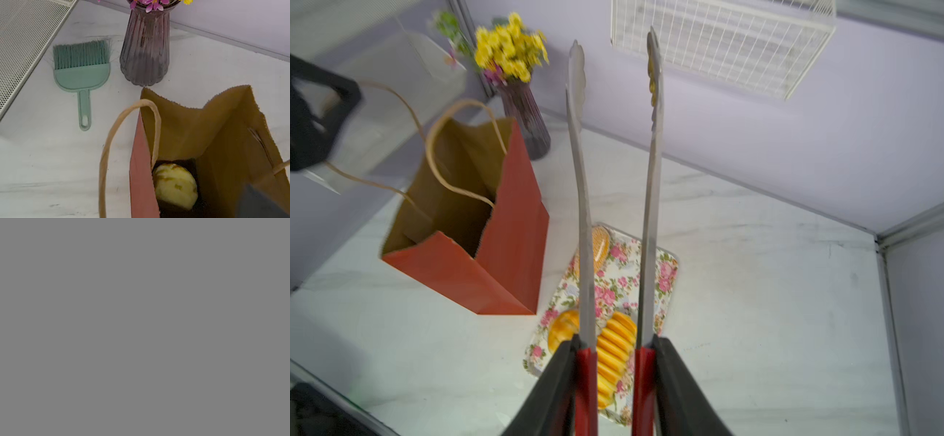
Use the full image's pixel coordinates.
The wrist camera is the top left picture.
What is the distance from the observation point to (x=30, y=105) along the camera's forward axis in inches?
20.34

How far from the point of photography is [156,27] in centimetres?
42.5

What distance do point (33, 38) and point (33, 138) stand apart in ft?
0.578

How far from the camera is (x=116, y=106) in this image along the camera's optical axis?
0.531 metres

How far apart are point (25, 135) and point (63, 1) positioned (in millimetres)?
248

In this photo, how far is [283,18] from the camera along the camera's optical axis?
549mm

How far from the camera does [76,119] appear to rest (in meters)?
0.513

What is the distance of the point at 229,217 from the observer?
346 millimetres

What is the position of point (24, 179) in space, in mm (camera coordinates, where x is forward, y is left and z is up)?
(463, 211, -111)

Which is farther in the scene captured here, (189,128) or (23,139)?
(23,139)

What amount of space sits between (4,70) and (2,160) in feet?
0.530

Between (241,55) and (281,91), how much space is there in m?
0.106

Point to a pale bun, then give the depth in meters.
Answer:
[175, 185], 0.395 meters

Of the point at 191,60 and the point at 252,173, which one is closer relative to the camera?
the point at 252,173

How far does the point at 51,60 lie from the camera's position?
0.562m

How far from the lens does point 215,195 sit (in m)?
0.377

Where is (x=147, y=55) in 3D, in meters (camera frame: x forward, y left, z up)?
(0.486, -0.004, 0.095)
